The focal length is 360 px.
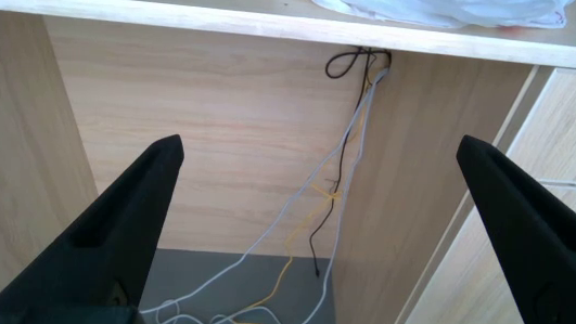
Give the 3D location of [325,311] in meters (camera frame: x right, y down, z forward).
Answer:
(0.110, 0.446, 1.050)

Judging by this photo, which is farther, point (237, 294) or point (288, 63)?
point (237, 294)

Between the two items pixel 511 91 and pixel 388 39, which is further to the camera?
pixel 511 91

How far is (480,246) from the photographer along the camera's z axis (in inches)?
18.24

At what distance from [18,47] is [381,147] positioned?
0.74 meters

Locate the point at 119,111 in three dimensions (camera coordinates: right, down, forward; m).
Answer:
(-0.413, -0.124, 0.869)

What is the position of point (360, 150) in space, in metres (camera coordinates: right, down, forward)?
(0.178, -0.029, 0.880)

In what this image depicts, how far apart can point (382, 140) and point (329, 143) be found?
0.664 feet

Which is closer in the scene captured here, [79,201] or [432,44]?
[432,44]

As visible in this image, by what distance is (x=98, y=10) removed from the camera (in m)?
0.29

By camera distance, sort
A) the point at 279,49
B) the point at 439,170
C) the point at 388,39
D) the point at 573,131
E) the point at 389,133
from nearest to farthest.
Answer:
the point at 388,39
the point at 573,131
the point at 439,170
the point at 389,133
the point at 279,49

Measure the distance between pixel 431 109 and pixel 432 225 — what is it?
6.81 inches

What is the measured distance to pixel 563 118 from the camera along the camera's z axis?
34.5cm

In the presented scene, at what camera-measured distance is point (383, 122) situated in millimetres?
733

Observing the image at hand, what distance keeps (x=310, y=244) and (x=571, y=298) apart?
106.9 cm

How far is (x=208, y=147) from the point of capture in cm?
92.9

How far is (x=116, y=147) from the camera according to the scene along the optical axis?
36.81 inches

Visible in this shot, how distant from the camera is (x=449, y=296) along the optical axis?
0.53 metres

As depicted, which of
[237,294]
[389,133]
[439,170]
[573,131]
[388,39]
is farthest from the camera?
[237,294]

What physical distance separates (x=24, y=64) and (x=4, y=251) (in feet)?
1.22

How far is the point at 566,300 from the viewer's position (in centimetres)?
7.7

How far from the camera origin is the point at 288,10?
299mm

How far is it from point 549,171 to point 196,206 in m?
0.89
